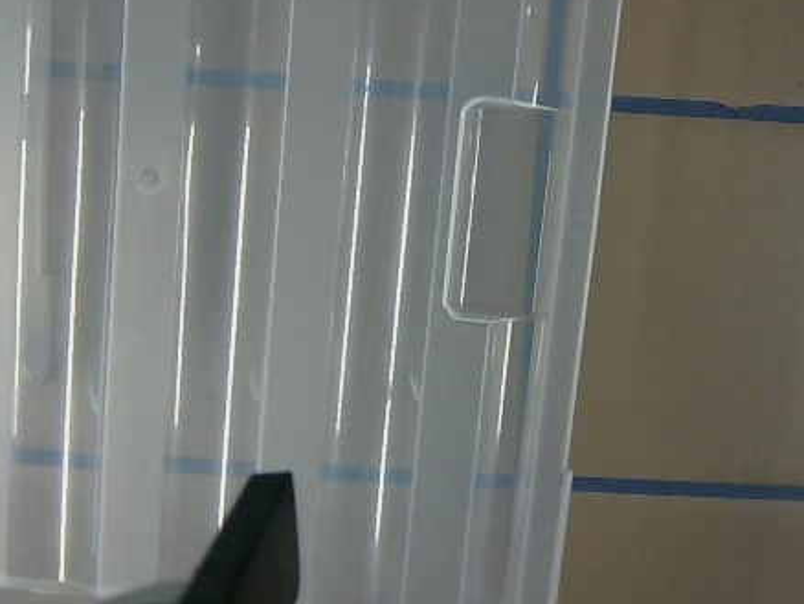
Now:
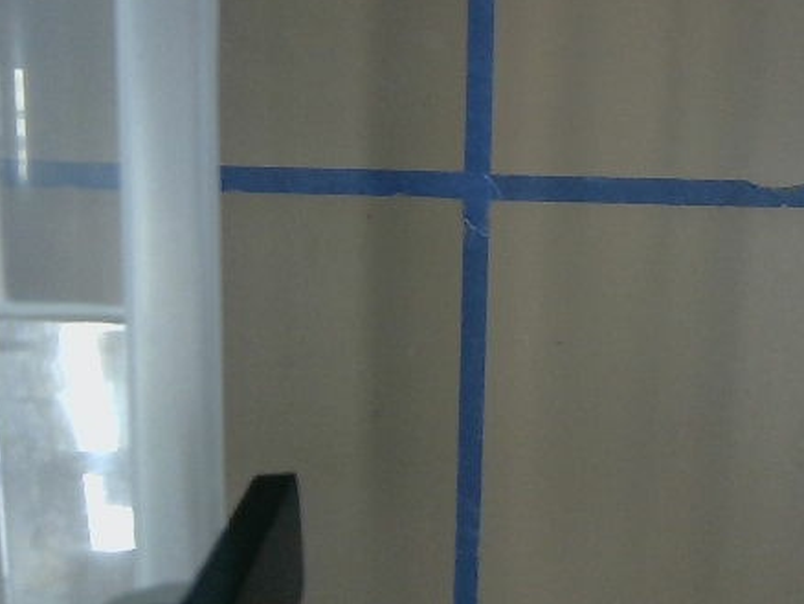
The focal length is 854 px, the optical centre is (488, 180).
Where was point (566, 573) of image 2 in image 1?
[596, 361]
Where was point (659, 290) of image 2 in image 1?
[662, 171]
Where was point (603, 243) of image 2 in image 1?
[627, 139]
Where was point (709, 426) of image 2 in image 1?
[692, 263]
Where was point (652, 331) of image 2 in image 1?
[657, 198]
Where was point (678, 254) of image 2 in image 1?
[675, 148]
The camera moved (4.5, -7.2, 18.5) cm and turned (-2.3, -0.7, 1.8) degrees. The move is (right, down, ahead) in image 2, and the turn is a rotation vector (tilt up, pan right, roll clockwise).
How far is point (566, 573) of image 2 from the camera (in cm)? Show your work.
Match in image 1: (596, 361)
Lens distortion: small
With the camera's turn undone = (596, 361) rotated by (2.3, 0.7, -1.8) degrees = (611, 322)
Parallax in y = 322 − 573 = -251 px
Pixels from centre = 322 − 180 = 142 px
Depth = (focal length × move down − pixels from centre × move ahead) / parallax = (854 × (-7.2) − 142 × 18.5) / (-251) = (-6148.8 − 2627) / (-251) = -8775.8 / (-251) = 35.0 cm
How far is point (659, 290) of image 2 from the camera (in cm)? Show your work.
Match in image 1: (662, 171)
Lens distortion: small
With the camera's turn undone = (662, 171) rotated by (2.3, 0.7, -1.8) degrees = (672, 131)
Parallax in y = 131 − 290 = -159 px
Pixels from centre = 131 − 180 = -49 px
Depth = (focal length × move down − pixels from centre × move ahead) / parallax = (854 × (-7.2) − (-49) × 18.5) / (-159) = (-6148.8 − (-906.5)) / (-159) = -5242.3 / (-159) = 33.0 cm
